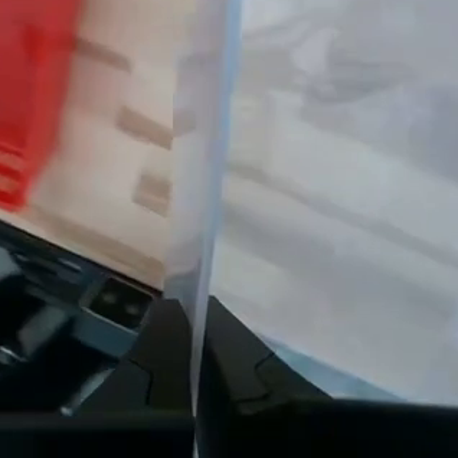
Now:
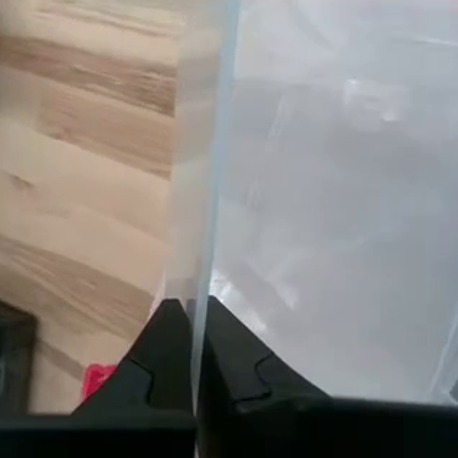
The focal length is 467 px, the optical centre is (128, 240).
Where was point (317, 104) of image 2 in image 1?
out of view
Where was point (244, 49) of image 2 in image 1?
out of view
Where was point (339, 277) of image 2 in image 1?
out of view
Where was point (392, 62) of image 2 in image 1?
out of view
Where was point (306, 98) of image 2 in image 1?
out of view
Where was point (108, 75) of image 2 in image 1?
out of view
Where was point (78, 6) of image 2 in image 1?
out of view
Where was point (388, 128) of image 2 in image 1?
out of view
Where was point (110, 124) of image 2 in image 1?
out of view
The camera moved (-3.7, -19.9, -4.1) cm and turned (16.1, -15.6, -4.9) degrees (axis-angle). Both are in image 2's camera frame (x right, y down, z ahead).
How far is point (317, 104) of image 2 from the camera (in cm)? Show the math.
Same point in image 1: out of view, so can't triangulate
Depth by eye ≈ 27.3 cm
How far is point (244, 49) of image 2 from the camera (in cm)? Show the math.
Same point in image 1: out of view, so can't triangulate
Depth by eye ≈ 29.3 cm
